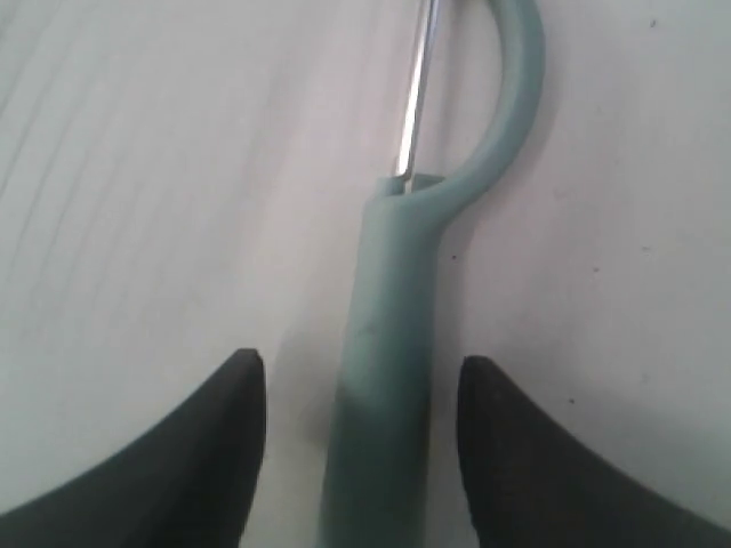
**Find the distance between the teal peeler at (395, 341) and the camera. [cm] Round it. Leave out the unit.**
12

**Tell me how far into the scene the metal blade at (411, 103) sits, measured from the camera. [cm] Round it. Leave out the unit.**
13

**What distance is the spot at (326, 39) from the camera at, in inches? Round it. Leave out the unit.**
5

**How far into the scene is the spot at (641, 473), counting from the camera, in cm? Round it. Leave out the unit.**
13

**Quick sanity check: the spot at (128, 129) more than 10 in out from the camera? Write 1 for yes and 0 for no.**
0

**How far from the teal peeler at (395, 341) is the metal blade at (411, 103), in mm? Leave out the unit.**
54

